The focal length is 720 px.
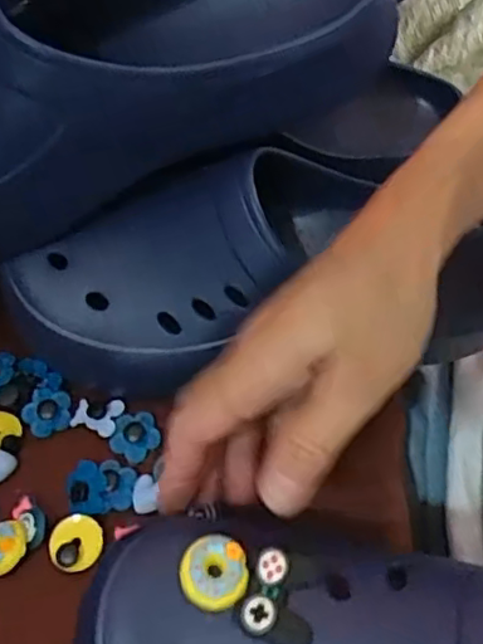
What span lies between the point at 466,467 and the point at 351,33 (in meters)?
0.255

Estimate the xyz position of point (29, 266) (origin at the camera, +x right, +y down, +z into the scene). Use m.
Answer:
(-0.106, -0.029, 0.361)

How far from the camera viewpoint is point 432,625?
25.5 centimetres

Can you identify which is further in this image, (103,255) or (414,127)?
(414,127)

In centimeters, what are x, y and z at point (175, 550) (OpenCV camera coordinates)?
(-2.5, 8.4, 27.9)

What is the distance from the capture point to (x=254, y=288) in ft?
1.095

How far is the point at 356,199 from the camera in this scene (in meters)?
0.388

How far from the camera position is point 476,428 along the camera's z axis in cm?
43.2

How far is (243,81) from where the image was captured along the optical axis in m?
0.299

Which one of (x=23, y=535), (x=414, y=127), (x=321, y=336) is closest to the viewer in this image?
(x=321, y=336)

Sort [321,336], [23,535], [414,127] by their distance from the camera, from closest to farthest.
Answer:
[321,336], [23,535], [414,127]

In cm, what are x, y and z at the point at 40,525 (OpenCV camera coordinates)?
(-9.5, 9.5, 35.2)

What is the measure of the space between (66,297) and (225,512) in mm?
128

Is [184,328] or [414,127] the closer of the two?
[184,328]

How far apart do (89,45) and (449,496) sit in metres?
0.314

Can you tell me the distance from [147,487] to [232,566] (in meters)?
0.105

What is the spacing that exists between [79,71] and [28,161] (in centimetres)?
5.0

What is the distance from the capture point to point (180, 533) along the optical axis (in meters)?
0.282

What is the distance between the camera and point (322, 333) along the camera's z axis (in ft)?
0.843

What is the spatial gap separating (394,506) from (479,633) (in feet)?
0.363

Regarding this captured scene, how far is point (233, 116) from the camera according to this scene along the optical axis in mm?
313

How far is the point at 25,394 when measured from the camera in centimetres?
38.7
